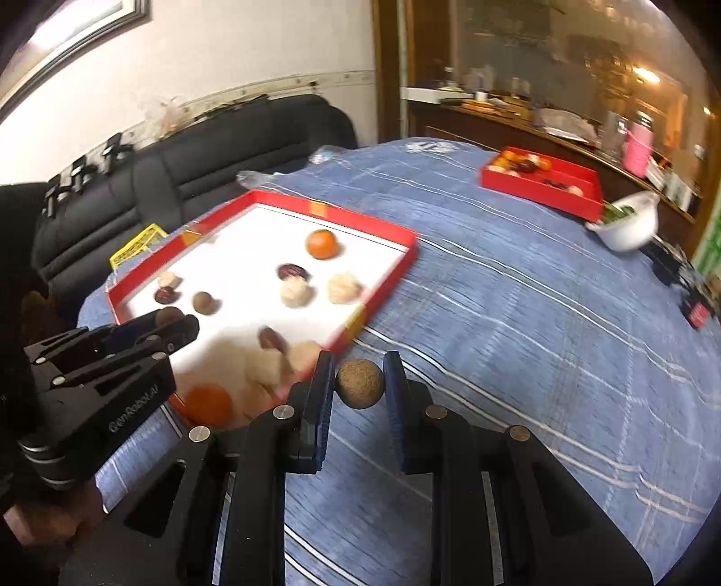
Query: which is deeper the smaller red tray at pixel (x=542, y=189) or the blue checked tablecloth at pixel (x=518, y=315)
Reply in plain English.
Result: Given the smaller red tray at pixel (x=542, y=189) and the blue checked tablecloth at pixel (x=518, y=315), the farther one from the lens is the smaller red tray.
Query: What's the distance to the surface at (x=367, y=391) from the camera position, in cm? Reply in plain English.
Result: The camera sees the surface at (x=367, y=391) at a depth of 10.6cm.
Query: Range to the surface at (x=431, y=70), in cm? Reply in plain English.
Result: The surface at (x=431, y=70) appears at a camera distance of 92.1cm.
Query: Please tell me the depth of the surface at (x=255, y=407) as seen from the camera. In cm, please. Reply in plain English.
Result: The surface at (x=255, y=407) sits 16.3cm from the camera.
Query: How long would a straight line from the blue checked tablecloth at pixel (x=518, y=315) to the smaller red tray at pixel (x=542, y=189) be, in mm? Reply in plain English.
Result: Measured point to point, the blue checked tablecloth at pixel (x=518, y=315) and the smaller red tray at pixel (x=542, y=189) are 285mm apart.
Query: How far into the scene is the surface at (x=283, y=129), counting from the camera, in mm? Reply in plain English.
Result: The estimated depth of the surface at (x=283, y=129) from the camera is 1067mm.
